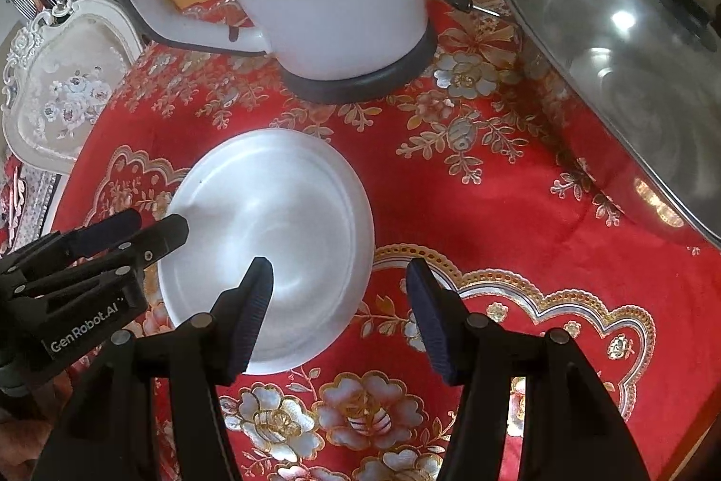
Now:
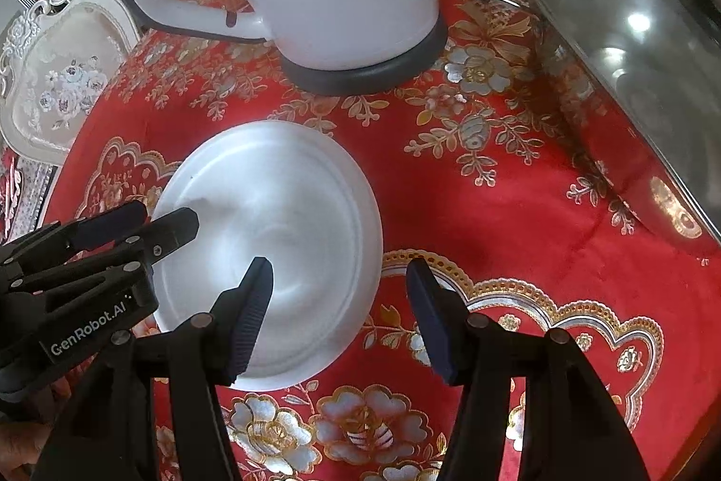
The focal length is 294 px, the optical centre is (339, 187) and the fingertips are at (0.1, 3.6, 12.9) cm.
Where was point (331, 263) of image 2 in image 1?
[329, 259]
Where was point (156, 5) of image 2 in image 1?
[161, 21]
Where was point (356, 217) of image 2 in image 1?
[351, 217]
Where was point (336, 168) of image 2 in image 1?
[333, 172]
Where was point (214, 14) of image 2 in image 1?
[218, 29]
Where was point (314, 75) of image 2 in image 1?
[312, 85]
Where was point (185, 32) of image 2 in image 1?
[191, 46]
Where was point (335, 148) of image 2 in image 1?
[332, 153]
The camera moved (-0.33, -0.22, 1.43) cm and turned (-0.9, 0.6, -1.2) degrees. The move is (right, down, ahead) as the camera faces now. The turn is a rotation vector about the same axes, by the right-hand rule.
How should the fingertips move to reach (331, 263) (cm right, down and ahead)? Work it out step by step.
In image 1: (329, 259)
Lens distortion: small
Without the rotation = (329, 259) rotated by (0.9, -0.6, 1.2) degrees = (325, 254)
Disparity in y = 254 - 263 = -9 px, too small to triangulate
Depth by eye: about 14.5 cm
Right of the camera = (x - centre x) * depth / focal length = (331 - 339) * 14.5 / 294 = -0.4 cm
Down from the camera = (y - centre y) * depth / focal length = (263 - 187) * 14.5 / 294 = 3.7 cm
From the fingertips = (right, down, depth) - fingertips = (-0.4, 3.7, 14.5) - (0.1, 3.6, 12.9) = (-0.5, 0.1, 1.6) cm
Between the fingers? maybe
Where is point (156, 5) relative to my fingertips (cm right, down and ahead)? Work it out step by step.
In image 1: (161, 21)
Lens distortion: too large to triangulate
Depth by eye: about 12.9 cm
Right of the camera: about -11.3 cm
Down from the camera: about -11.2 cm
From the fingertips = (right, down, depth) - fingertips = (-11.3, -11.2, 12.9) - (0.1, 3.6, 12.9) = (-11.4, -14.8, 0.0) cm
Between the fingers? no
